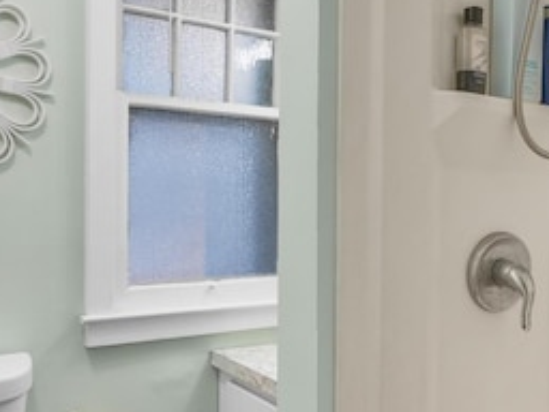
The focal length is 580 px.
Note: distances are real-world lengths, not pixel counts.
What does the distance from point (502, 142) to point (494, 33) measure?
193 mm

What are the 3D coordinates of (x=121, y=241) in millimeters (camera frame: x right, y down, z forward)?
(-430, 103, 1689)

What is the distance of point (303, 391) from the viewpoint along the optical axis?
89 cm

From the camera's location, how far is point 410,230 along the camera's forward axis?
920mm

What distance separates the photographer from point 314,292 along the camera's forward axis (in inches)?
33.8

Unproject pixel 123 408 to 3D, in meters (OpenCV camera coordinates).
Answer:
(-0.43, 0.58, 1.69)

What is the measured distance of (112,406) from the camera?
168cm

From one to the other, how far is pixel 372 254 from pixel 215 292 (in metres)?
1.05

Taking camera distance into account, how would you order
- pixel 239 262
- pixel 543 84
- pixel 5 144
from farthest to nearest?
pixel 239 262 → pixel 5 144 → pixel 543 84

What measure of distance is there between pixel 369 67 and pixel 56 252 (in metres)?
1.09

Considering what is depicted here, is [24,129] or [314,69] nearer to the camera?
[314,69]

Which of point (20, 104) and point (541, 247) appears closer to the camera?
point (541, 247)

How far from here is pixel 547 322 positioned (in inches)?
43.7

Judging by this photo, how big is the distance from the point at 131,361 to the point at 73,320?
207 millimetres

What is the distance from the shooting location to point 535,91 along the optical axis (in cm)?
105

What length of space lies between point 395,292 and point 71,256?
1.04 m

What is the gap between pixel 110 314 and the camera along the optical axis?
5.44 feet

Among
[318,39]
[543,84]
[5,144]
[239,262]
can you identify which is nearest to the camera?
[318,39]

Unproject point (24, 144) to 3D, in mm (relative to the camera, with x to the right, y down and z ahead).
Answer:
(-645, -157, 1570)

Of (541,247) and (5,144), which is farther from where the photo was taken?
(5,144)

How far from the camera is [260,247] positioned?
1.96m

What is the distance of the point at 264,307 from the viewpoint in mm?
1916

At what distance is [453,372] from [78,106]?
1.20 metres
